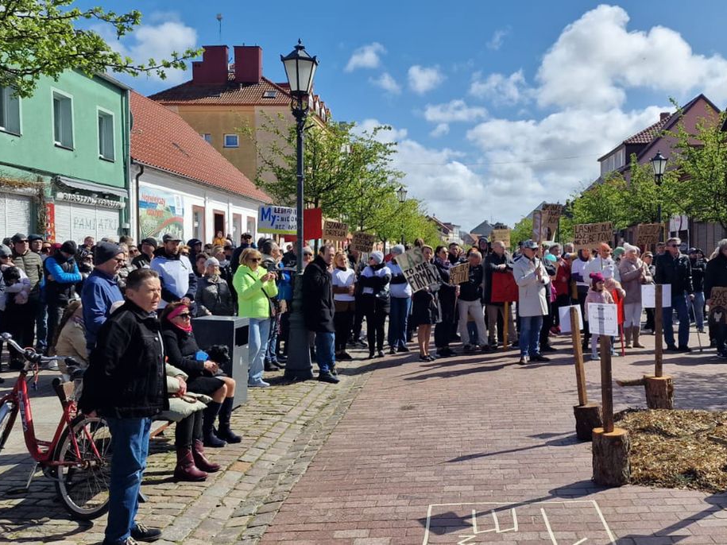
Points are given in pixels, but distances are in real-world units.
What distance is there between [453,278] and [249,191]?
2525cm

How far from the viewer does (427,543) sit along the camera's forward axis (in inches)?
177

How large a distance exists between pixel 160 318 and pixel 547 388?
18.1ft

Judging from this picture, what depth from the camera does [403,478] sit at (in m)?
5.83

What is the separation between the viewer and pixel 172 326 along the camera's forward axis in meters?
5.68

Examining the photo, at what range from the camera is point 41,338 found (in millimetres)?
11956

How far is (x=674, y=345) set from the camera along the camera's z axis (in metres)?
13.1

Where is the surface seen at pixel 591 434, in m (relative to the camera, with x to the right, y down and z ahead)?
(1.97, 1.40, 6.42)

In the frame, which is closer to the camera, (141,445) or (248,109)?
(141,445)

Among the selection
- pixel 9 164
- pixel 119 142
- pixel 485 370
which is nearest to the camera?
pixel 485 370

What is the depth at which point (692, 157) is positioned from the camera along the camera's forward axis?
80.7ft

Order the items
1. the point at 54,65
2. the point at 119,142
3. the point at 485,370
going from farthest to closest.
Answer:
the point at 119,142
the point at 485,370
the point at 54,65

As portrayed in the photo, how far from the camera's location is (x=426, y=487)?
18.3 feet

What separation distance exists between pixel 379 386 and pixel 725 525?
19.8 feet

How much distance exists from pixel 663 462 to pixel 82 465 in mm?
4312

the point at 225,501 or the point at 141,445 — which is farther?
the point at 225,501

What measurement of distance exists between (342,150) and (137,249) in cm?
1791

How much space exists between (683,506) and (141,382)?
141 inches

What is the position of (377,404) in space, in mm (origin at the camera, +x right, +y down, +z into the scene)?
(172, 1575, 8936)

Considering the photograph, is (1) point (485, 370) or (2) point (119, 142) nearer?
(1) point (485, 370)

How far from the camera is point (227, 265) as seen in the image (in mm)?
12896

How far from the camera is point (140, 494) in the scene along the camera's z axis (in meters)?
5.45

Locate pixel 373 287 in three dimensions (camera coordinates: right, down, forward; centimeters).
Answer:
(18, 25, 1284)
